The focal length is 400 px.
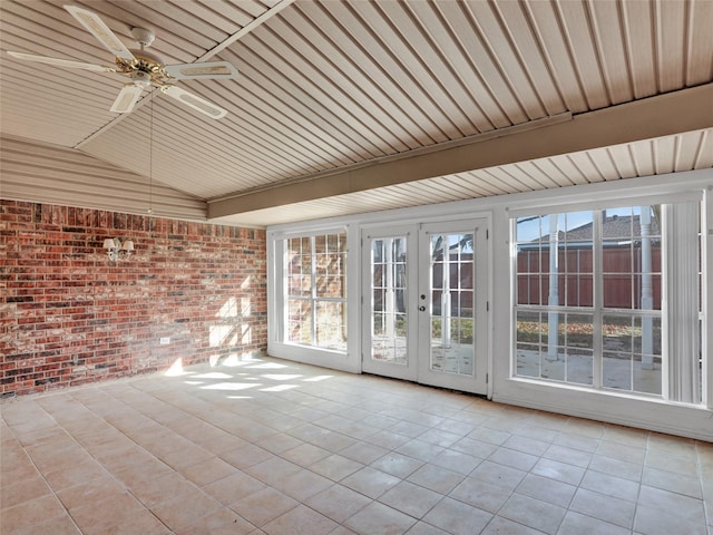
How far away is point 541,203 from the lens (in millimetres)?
4637

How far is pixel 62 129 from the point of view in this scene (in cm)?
470

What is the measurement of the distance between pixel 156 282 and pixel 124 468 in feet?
11.6

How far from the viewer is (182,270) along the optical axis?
6.57 metres

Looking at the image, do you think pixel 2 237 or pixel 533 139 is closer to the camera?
pixel 533 139

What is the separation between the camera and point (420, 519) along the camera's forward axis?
258 cm

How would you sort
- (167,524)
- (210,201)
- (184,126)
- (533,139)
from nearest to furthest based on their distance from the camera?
(167,524) < (533,139) < (184,126) < (210,201)

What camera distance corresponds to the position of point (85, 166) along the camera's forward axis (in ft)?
18.0

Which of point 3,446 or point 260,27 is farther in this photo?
point 3,446

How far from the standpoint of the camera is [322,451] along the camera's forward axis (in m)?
3.56

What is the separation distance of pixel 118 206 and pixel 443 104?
16.3 feet

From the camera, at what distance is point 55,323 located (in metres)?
5.28

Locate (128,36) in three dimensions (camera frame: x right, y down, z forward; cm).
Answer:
(-161, -164, 283)

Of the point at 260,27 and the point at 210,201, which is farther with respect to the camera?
the point at 210,201

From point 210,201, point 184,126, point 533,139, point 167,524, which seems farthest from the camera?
point 210,201

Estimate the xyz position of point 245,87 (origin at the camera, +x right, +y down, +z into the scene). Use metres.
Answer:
(-0.95, -1.54, 3.41)

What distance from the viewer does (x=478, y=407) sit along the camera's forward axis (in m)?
4.71

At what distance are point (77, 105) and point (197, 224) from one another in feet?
9.44

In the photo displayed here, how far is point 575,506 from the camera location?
272cm

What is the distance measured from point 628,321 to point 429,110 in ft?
10.2

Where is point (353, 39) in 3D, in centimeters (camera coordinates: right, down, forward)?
(-2, -155, 271)

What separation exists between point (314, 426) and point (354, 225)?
10.8 feet

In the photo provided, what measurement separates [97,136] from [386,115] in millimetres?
3721
